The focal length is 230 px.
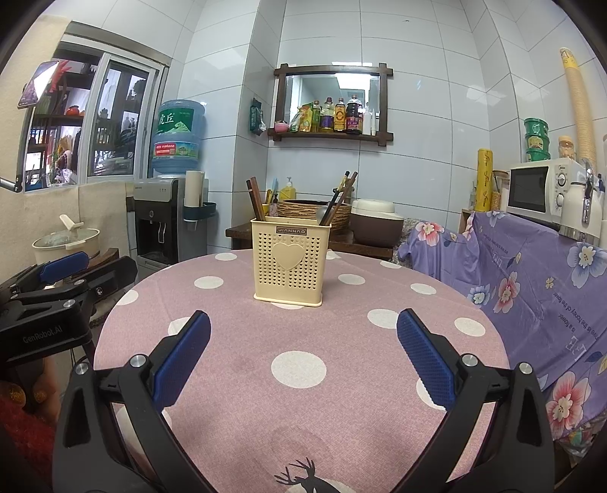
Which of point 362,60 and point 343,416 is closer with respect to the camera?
point 343,416

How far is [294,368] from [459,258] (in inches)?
35.40

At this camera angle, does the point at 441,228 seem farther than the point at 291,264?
Yes

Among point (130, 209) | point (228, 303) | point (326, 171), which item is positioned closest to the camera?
point (228, 303)

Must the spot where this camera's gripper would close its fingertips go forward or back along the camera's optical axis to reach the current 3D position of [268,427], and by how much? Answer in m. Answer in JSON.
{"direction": "forward", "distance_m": 0.045}

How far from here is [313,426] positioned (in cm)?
18.0

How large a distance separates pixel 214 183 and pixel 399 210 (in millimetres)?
1079

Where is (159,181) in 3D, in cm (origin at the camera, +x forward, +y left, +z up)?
(90.9, 67.4, 29.6)

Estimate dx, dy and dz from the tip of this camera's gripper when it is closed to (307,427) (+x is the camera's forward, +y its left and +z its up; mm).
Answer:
(49, -3, -143)

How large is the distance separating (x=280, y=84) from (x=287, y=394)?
1648 millimetres

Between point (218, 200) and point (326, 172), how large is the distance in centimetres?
66.4

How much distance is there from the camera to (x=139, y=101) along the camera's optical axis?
909 mm

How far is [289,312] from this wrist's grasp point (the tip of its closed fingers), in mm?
288

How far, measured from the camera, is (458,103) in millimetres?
1046

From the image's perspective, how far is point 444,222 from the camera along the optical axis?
49.61 inches

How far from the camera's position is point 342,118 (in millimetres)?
1204

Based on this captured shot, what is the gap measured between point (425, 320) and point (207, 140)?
4.161 ft

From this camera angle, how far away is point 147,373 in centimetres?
5.9

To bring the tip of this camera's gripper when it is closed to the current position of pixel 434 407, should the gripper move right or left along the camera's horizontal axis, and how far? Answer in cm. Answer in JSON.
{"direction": "right", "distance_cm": 15.0}

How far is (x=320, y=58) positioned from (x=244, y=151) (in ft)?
2.859

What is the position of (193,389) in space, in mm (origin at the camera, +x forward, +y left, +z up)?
(207, 126, -165)

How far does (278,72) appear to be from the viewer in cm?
126.7

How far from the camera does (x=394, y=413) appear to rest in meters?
0.190

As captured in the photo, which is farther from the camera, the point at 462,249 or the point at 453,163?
the point at 453,163

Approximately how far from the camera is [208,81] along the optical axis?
3.374ft

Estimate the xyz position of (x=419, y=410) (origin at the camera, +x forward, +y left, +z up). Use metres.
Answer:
(0.189, -0.130, -0.185)

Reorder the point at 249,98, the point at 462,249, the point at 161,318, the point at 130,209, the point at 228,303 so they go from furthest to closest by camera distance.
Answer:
the point at 249,98 > the point at 130,209 > the point at 462,249 > the point at 228,303 > the point at 161,318
